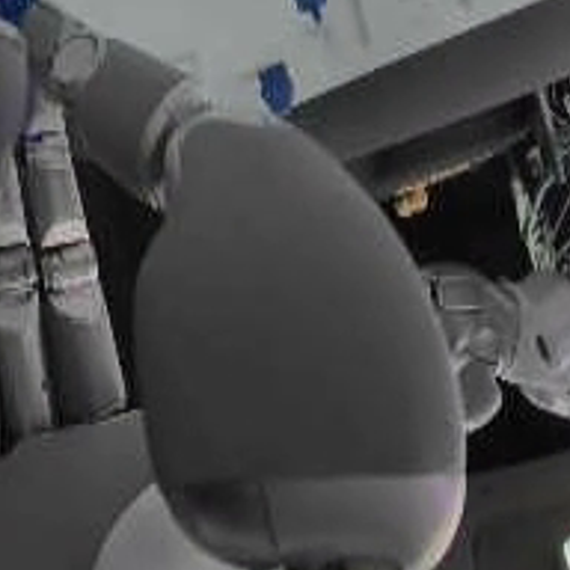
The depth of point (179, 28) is 159 mm.
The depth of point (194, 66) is 199 mm.
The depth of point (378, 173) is 1446 mm.
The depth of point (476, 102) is 555 mm.
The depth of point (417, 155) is 1374 mm.
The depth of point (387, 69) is 321 mm.
